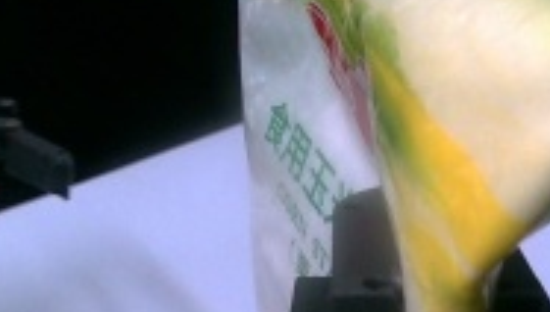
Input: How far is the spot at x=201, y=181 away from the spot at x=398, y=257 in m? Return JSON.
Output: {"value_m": 0.602}
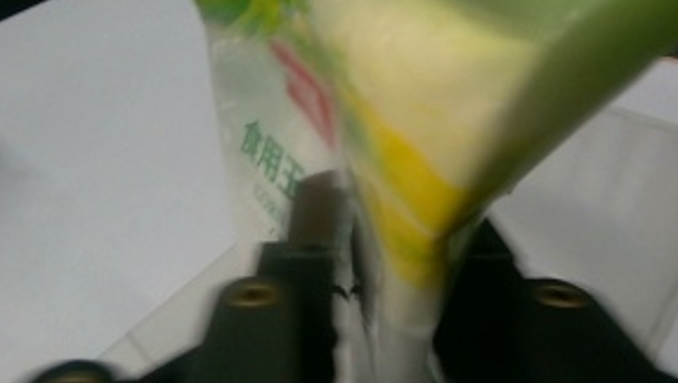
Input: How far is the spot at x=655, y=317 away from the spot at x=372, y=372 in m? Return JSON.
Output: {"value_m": 0.199}
